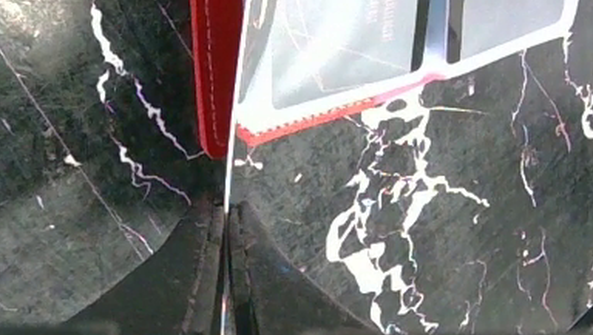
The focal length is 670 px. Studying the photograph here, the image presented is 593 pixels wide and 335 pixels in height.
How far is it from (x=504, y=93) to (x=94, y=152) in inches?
6.54

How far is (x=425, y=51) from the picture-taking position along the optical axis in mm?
204

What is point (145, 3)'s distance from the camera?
154 mm

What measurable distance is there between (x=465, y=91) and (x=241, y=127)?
0.336ft

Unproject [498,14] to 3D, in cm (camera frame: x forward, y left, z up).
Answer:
(21.2, -6.2, 4.8)

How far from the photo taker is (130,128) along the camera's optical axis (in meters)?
0.166

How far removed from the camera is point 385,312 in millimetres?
279

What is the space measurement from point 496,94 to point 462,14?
0.213 ft

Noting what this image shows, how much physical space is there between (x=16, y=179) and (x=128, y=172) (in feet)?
0.097

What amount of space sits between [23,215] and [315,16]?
9.0 centimetres

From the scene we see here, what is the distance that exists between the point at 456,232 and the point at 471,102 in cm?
6.1

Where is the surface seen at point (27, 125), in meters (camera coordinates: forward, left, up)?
(0.149, 0.062, 0.010)

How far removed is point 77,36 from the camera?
147 mm

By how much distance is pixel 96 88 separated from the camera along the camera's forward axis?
6.12 inches

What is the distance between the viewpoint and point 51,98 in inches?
5.89

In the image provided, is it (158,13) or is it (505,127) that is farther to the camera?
(505,127)

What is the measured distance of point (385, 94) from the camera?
206 millimetres

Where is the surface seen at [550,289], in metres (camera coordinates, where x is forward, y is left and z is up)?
(0.371, -0.133, -0.064)

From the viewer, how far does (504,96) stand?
0.265m
